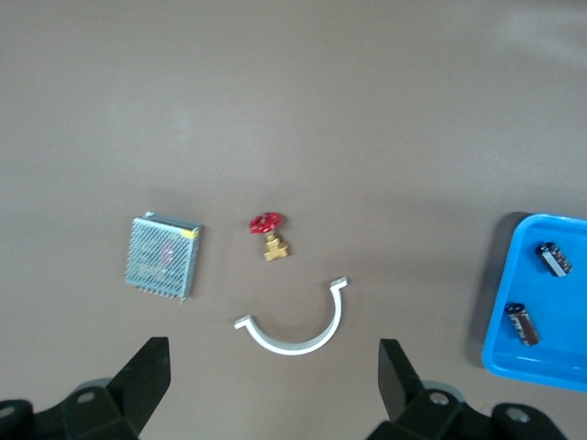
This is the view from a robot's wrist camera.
offset to the red-handled brass valve, gripper frame (cm) = left by 3.6, up by 2.9, forward by 38.2
